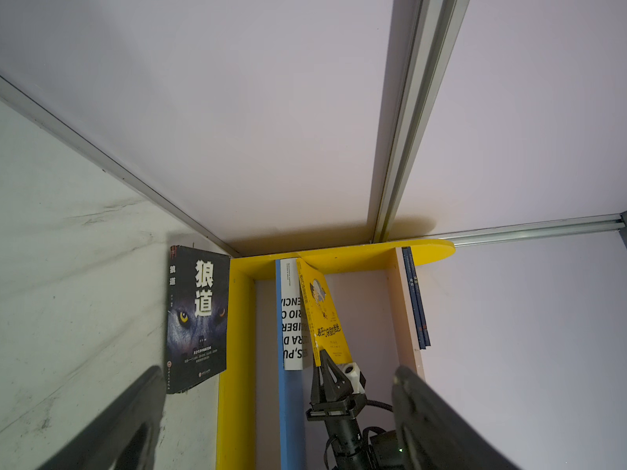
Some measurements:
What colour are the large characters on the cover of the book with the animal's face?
White
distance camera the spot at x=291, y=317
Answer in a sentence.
I'd say 57.4 cm.
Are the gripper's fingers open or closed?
The gripper is open, with a wide gap between its two fingers.
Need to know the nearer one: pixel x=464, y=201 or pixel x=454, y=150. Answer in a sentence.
Pixel x=454, y=150 is closer to the camera.
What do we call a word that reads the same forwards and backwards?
A word that reads the same in both directions is called a palindrome.
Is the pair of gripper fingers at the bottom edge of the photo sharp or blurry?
Blurry
